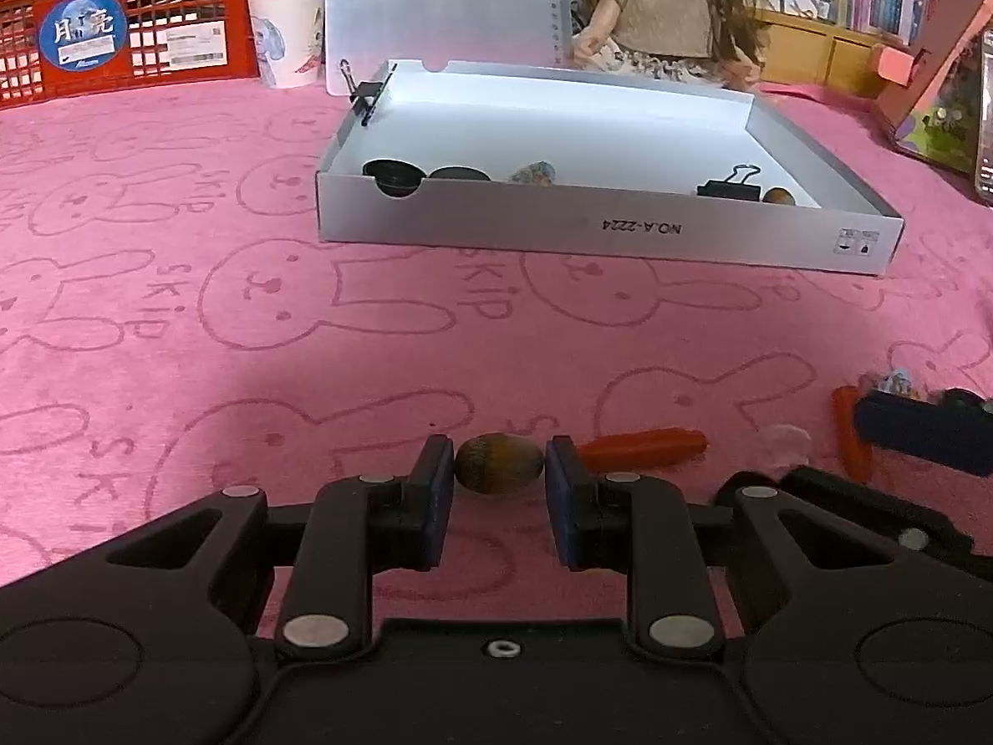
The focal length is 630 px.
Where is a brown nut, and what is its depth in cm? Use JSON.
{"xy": [499, 463], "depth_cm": 16.8}
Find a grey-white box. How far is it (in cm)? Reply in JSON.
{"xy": [591, 229], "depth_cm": 27.9}
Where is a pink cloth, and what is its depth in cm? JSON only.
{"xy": [89, 308], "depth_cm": 22.6}
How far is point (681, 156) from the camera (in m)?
0.41
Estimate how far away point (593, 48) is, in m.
0.53
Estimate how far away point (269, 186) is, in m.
0.33
